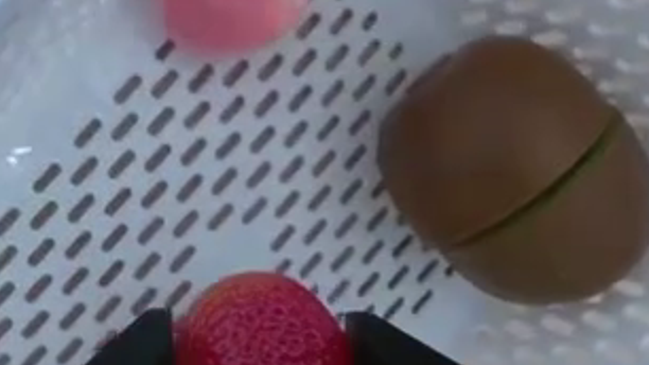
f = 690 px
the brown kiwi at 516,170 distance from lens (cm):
15.7
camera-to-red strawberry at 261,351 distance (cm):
9.6
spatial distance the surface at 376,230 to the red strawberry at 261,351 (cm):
9.7
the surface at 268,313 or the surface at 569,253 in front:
surface at 268,313
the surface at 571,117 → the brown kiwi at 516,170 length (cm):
1.7
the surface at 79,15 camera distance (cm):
15.4
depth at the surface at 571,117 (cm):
16.0
